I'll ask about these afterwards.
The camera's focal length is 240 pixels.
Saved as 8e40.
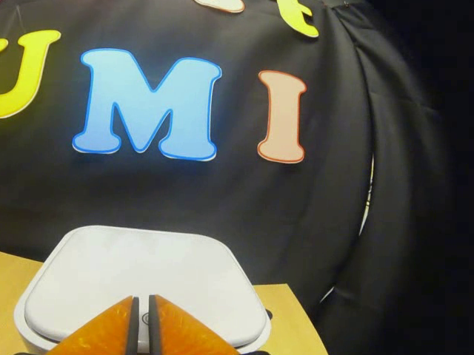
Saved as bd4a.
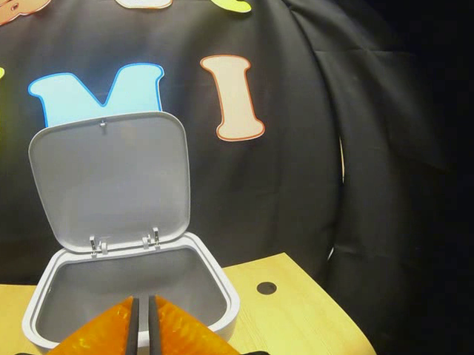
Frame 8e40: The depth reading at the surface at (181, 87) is 51.9 cm.
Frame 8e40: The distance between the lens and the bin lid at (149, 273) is 19.7 cm.
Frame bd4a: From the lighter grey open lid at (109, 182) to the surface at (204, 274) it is 17.3 cm.
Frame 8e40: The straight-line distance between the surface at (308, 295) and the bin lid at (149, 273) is 85.5 cm.
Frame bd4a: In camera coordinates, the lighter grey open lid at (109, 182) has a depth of 26.0 cm.
